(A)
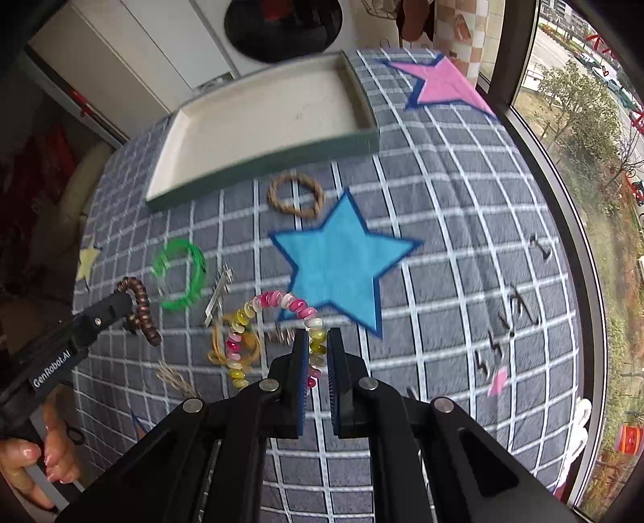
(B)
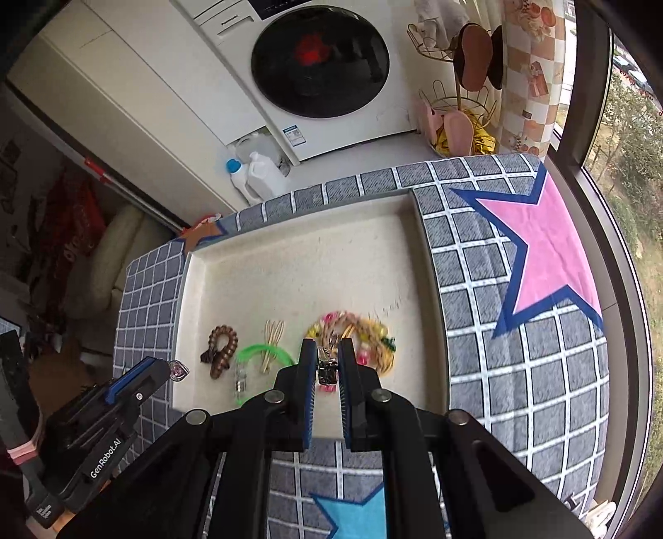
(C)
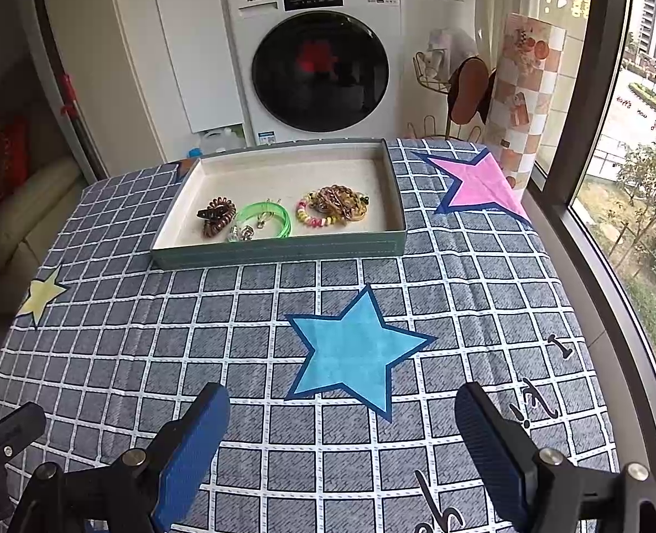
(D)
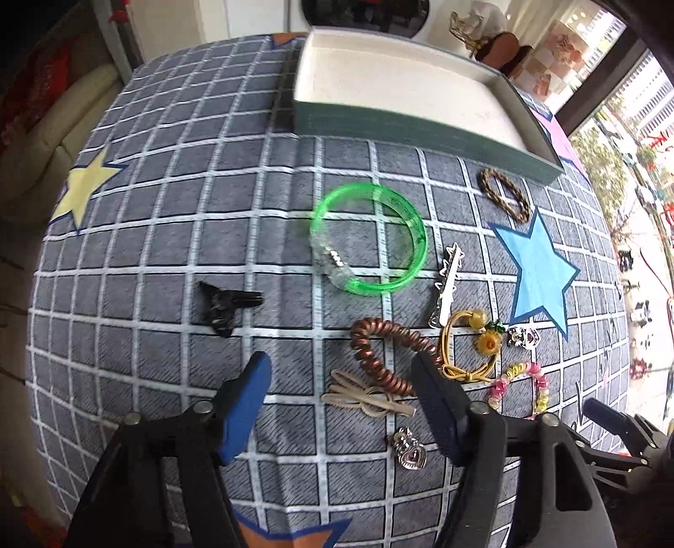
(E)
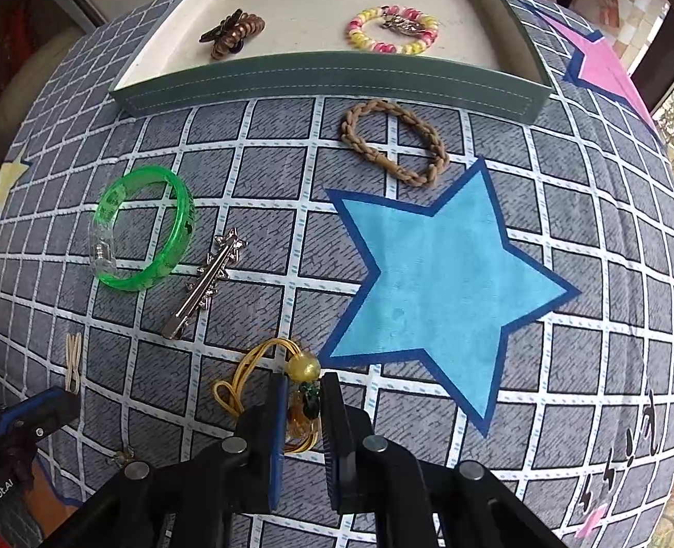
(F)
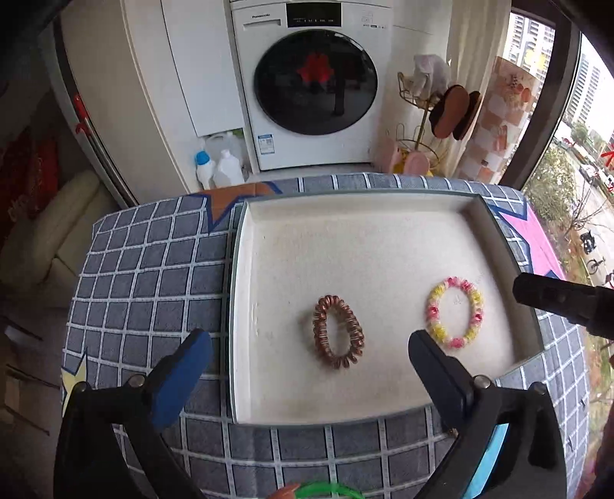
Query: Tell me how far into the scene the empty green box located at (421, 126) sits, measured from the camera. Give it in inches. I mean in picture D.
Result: Around 6.9 in.
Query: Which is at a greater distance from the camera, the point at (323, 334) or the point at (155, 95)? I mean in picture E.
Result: The point at (155, 95) is deeper.
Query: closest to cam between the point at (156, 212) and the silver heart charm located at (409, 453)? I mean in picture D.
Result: I'd say the silver heart charm located at (409, 453).
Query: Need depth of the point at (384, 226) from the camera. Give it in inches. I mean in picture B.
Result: Somewhere near 9.9 in.
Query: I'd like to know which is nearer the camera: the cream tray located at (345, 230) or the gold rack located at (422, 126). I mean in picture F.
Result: The cream tray is nearer the lens.
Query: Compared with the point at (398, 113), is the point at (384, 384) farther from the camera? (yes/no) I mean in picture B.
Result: no
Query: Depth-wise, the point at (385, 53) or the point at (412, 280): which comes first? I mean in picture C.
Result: The point at (412, 280) is closer.
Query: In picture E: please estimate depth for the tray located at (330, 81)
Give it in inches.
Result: I'd say 6.4 in.
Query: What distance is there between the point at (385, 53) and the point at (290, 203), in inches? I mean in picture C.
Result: Around 37.7 in.
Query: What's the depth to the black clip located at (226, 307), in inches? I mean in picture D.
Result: It's roughly 5.6 in from the lens.
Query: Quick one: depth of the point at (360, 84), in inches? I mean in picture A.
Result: About 8.9 in from the camera.
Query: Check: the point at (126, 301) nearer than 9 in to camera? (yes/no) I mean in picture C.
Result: no
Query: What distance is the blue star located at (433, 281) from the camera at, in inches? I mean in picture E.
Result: Maybe 5.6 in.
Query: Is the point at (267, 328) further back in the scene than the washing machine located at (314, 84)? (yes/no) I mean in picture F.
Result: no
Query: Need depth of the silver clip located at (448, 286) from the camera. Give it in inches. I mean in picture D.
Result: I'd estimate 6.5 in.
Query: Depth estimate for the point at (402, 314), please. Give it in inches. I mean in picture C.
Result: Close to 12.4 in.
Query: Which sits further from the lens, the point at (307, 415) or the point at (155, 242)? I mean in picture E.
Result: Probably the point at (155, 242).
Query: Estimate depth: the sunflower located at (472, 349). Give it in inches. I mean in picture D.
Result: Looks like 6.3 in.
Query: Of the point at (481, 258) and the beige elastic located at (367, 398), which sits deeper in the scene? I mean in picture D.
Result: The point at (481, 258) is farther.
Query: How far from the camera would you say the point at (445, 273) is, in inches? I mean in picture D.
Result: 6.5 in.
